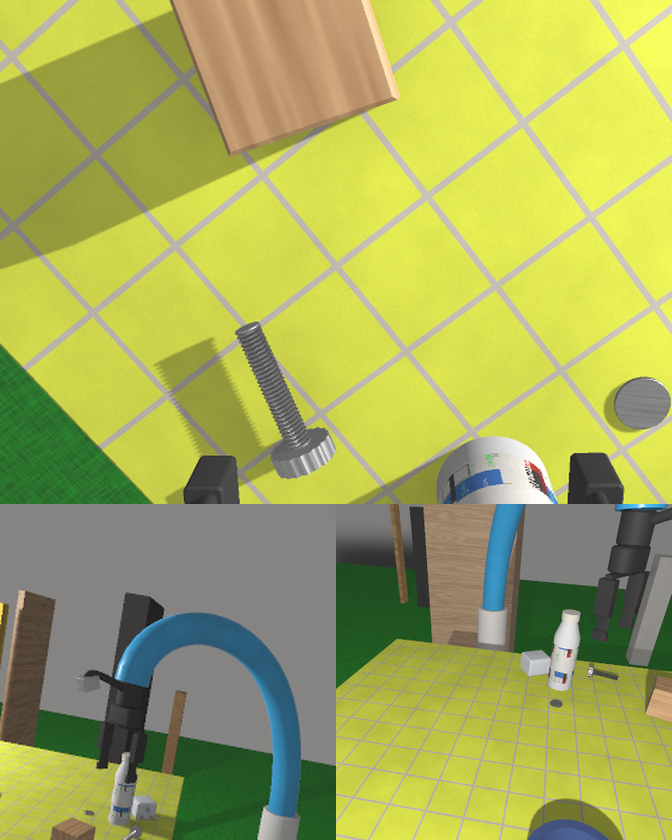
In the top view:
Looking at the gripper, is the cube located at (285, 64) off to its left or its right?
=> left
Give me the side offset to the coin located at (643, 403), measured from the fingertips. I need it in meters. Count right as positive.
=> 0.093
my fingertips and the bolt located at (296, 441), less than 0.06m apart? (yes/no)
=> No.
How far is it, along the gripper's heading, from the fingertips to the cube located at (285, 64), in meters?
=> 0.068
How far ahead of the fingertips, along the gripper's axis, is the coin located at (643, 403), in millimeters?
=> 114
